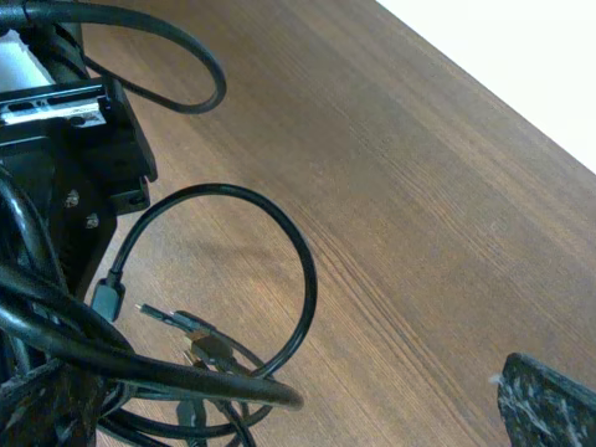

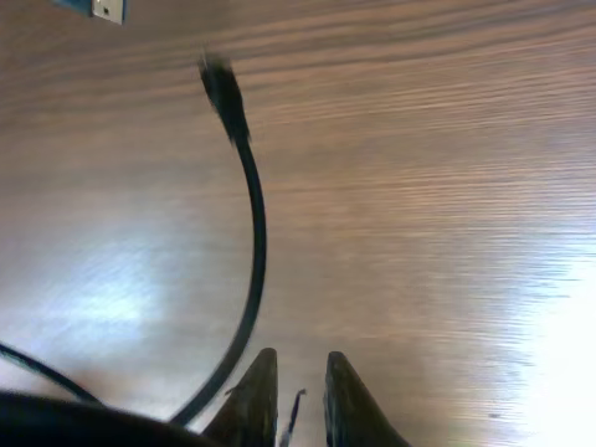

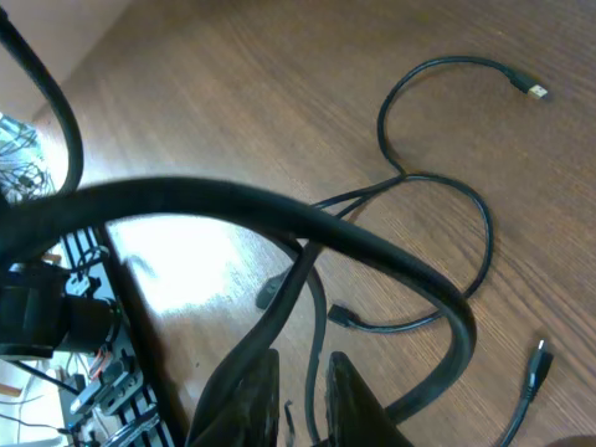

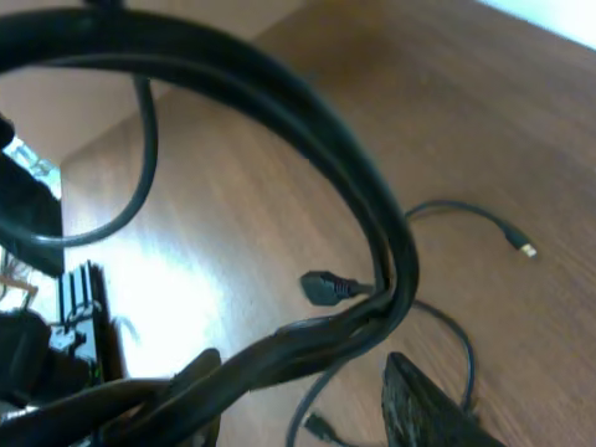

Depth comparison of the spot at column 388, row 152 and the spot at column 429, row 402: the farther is the spot at column 388, row 152.
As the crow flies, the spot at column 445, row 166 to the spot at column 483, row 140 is 0.058 metres.
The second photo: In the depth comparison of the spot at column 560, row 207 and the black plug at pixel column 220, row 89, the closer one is the spot at column 560, row 207.
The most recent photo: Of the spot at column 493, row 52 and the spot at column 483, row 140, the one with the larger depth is the spot at column 493, row 52.
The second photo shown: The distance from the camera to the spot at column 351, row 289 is 0.276 metres.
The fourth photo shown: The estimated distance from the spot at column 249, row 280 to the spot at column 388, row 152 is 0.251 metres.
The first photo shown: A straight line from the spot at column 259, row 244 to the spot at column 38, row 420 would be 0.432 metres long.
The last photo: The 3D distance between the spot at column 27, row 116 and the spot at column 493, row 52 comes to 0.833 metres.
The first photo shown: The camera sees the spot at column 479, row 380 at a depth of 0.446 metres.
